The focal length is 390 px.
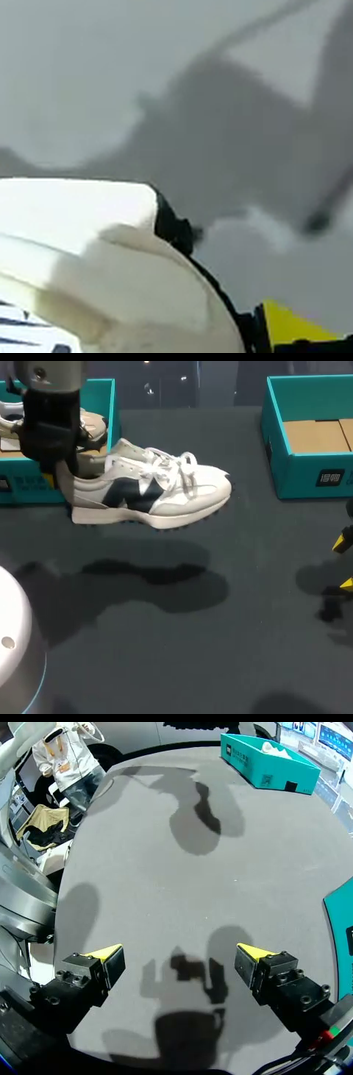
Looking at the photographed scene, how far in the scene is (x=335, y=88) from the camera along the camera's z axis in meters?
0.365

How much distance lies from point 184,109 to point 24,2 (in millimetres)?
217

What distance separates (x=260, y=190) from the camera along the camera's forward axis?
360 millimetres

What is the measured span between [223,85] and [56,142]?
0.560 feet

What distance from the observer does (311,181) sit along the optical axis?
36.0cm

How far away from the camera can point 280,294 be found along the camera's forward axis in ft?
1.159

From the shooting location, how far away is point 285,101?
0.365m

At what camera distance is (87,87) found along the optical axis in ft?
1.205

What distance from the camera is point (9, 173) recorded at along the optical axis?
0.363m

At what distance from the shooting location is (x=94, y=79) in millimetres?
368

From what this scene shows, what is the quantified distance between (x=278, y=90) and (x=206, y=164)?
0.101 m

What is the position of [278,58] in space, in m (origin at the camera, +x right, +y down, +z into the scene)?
(0.100, -0.119, 0.367)

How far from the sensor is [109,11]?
1.220 ft

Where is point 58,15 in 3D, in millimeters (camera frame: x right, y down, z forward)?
(-130, -164, 372)

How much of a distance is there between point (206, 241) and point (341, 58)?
233 mm

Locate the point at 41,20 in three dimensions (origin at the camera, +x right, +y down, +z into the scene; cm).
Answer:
(-14.9, -15.9, 37.2)

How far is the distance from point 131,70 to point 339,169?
8.92 inches

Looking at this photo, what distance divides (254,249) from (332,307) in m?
0.102
